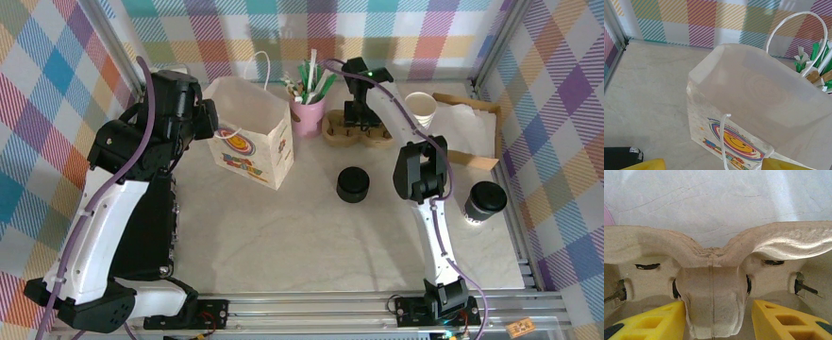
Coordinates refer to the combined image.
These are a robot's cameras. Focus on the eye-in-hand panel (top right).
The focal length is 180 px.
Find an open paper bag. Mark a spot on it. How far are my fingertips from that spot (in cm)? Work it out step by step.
Where the fingertips would meet: at (713, 168), depth ≈ 9.3 cm
Open paper bag: at (765, 104), depth ≈ 38.3 cm
Forward = object depth − fingertip depth = 38.3 − 9.3 = 29.0 cm
Right of the fingertips ≈ 11.3 cm
Down from the fingertips ≈ -2.6 cm
Straight-line distance = √(forward² + right² + down²) = √(29.0² + 11.3² + (-2.6)²) = 31.2 cm
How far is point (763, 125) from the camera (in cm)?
44.3
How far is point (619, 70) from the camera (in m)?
0.581
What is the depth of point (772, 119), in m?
0.404
